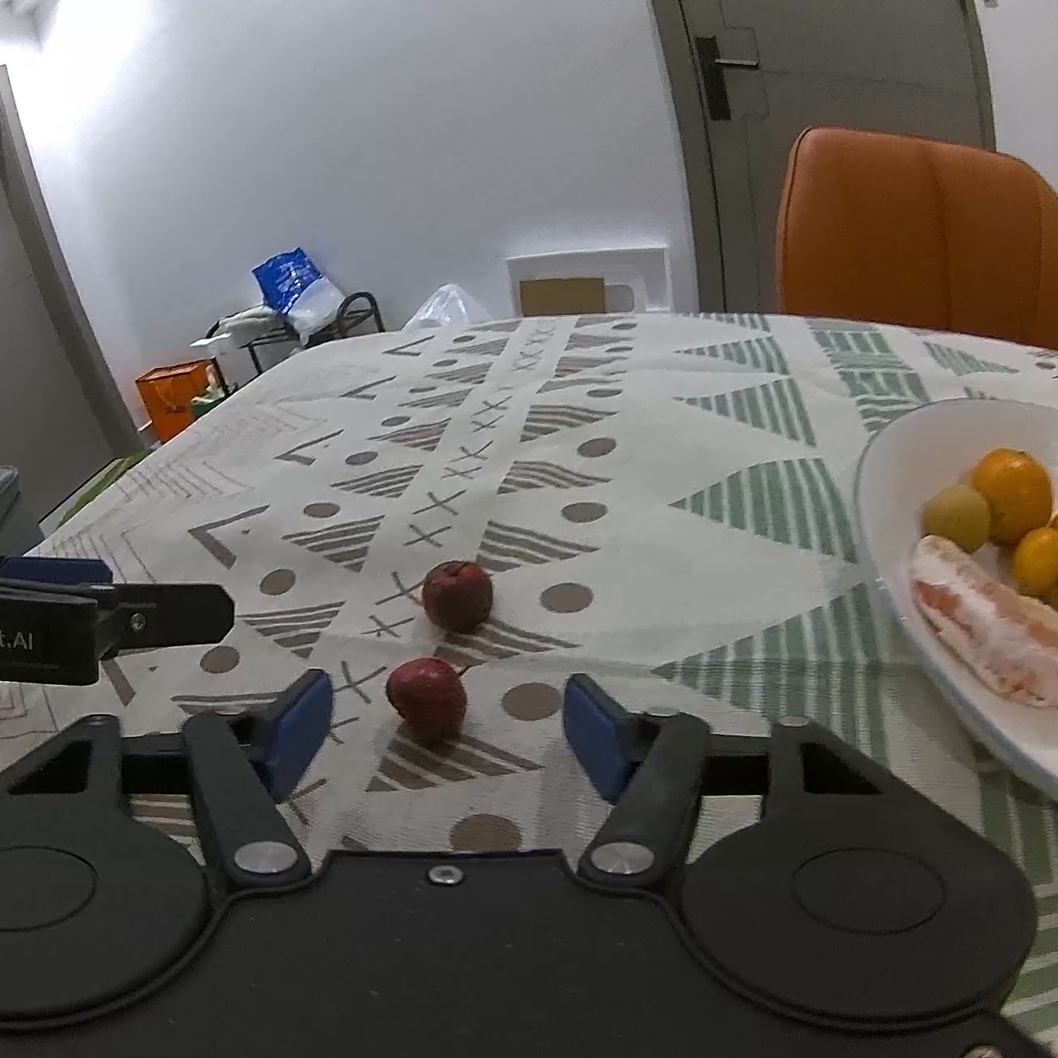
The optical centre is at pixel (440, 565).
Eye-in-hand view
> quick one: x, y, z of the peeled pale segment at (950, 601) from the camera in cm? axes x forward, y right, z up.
[13.4, 15.1, -1.9]
